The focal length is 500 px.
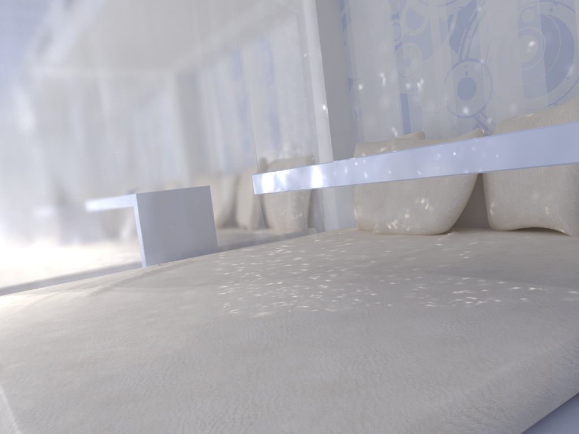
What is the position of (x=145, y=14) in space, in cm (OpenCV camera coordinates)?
(-73, -102, 253)

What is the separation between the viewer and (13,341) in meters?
1.25

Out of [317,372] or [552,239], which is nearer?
[317,372]

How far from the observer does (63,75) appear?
7.58 ft

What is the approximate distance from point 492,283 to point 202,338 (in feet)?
2.35

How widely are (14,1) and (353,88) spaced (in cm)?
189

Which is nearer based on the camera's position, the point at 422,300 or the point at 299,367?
the point at 299,367

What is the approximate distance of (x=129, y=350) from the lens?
1.03 metres

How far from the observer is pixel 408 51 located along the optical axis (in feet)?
9.15

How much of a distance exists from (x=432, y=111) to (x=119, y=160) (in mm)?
1655

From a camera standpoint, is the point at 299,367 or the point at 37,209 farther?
the point at 37,209

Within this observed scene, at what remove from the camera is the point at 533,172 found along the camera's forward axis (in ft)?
6.35

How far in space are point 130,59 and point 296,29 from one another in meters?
1.09

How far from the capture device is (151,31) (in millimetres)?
2548

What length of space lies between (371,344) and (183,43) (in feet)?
7.19

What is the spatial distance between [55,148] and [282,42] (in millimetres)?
1466

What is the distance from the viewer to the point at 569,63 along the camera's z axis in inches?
83.2

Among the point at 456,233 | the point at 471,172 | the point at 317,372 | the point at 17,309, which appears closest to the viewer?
the point at 317,372

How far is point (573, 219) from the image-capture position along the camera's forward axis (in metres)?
1.74

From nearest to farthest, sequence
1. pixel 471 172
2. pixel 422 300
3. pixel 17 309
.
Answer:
pixel 471 172 < pixel 422 300 < pixel 17 309

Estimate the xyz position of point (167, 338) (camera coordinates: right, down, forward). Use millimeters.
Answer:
(-263, 261, 1077)

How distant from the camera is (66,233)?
2287 mm

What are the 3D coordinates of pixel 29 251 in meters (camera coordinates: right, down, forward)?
(-1.15, 0.15, 2.21)
